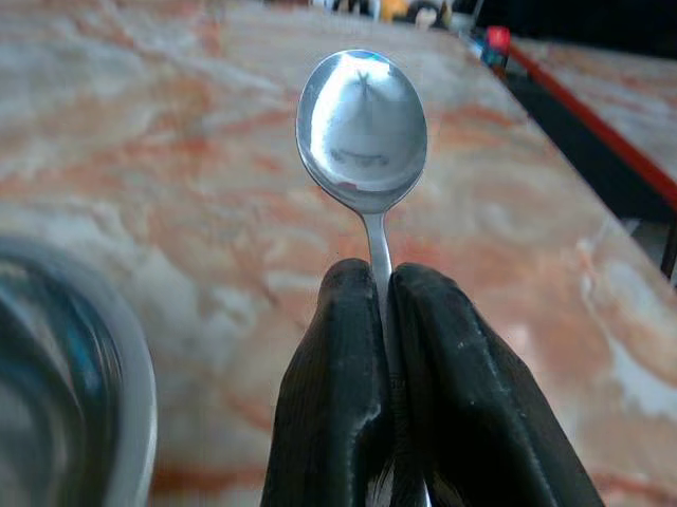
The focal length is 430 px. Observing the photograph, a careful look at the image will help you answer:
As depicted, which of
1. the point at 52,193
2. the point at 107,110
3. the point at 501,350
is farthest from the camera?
the point at 107,110

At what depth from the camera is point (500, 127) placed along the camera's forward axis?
385 millimetres

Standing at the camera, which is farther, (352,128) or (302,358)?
(352,128)

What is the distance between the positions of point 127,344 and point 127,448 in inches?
1.58

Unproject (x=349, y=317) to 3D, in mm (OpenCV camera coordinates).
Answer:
(2, 11, 68)

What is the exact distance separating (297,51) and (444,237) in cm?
33.4

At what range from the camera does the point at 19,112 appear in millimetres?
288

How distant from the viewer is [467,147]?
1.121 ft

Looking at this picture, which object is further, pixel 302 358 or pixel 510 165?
pixel 510 165

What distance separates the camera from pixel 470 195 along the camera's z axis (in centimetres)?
28.4

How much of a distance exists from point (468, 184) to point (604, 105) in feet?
1.05

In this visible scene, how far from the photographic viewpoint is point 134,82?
351 mm

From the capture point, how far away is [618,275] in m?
0.24

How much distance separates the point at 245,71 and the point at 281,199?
0.21 m

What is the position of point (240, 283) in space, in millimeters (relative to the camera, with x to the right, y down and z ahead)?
(-45, 15, 195)

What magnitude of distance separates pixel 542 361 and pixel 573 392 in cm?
1.7

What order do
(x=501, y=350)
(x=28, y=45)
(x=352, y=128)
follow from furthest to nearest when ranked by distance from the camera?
(x=28, y=45) > (x=352, y=128) > (x=501, y=350)

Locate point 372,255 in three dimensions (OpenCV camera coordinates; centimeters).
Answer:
(0.9, 0.1, 11.3)

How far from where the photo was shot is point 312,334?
0.232ft

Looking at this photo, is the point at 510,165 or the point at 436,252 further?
the point at 510,165

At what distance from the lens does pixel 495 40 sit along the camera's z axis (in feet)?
3.49

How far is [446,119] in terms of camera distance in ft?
1.25

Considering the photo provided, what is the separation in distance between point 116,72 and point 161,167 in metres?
0.17
